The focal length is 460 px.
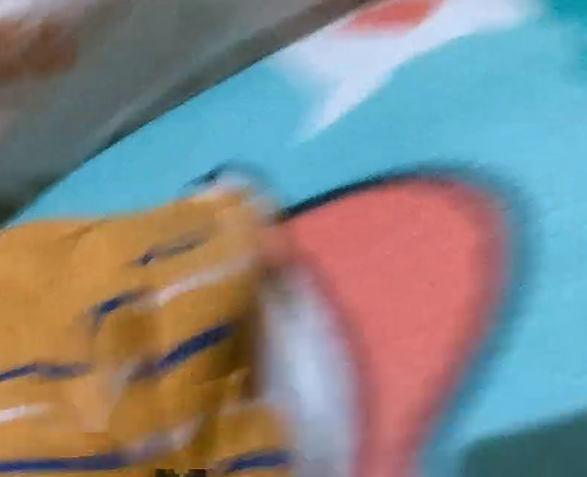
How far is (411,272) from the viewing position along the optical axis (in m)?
0.177

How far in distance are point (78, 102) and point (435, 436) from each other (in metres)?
0.285

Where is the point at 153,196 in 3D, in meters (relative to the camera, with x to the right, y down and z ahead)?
(-0.083, -0.027, 0.269)

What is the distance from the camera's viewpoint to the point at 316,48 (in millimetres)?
265

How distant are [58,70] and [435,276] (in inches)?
9.58

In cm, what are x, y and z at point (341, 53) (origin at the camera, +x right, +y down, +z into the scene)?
(3.3, -10.9, 25.4)

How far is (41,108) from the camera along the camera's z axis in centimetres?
27.3

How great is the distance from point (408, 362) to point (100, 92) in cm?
24.9

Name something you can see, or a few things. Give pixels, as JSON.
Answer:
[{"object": "orange garment", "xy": [61, 371]}]

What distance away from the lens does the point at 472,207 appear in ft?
0.591

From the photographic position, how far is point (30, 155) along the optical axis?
31.1 cm

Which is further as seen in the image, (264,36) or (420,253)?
(264,36)

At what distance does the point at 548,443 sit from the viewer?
132 millimetres

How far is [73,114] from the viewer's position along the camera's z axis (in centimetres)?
28.8

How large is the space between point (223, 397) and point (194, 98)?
0.208m

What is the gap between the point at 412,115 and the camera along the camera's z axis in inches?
8.40

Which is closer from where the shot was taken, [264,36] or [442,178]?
[442,178]

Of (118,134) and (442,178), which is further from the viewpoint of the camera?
(118,134)
